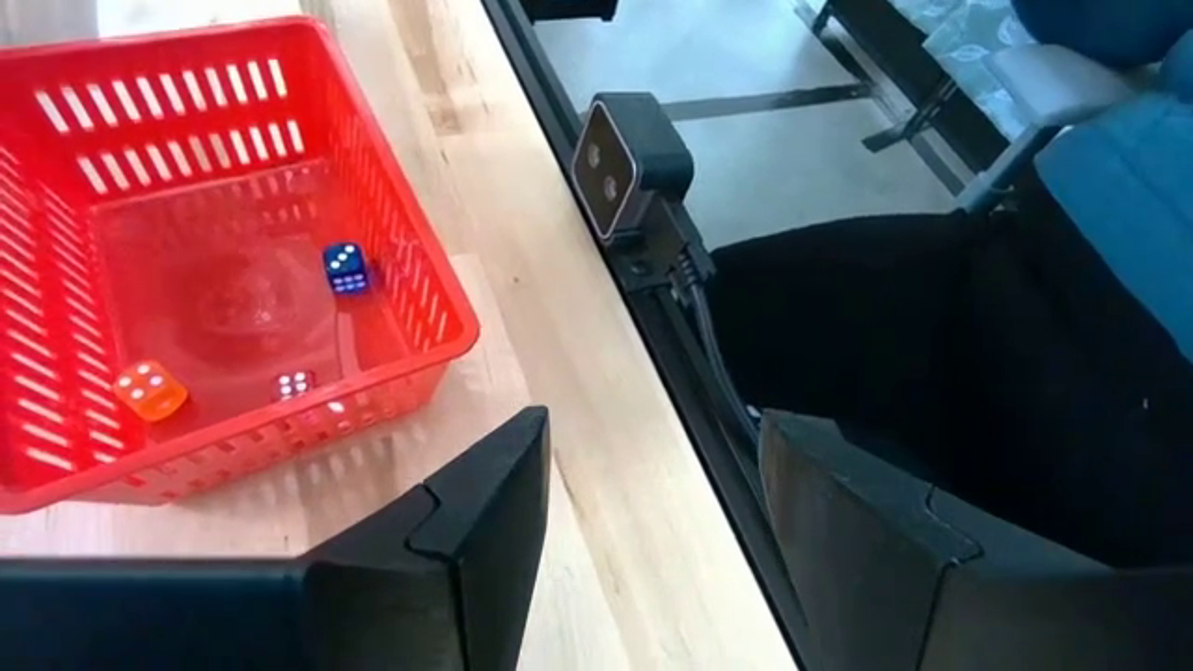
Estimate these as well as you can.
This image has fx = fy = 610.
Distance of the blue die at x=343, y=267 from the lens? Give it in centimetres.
~22.0 cm
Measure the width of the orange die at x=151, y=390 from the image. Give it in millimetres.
~19 mm
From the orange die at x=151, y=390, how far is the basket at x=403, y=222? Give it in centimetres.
~9.3 cm
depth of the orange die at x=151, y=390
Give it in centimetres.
~18.6 cm
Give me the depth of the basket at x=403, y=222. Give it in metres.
~0.191 m
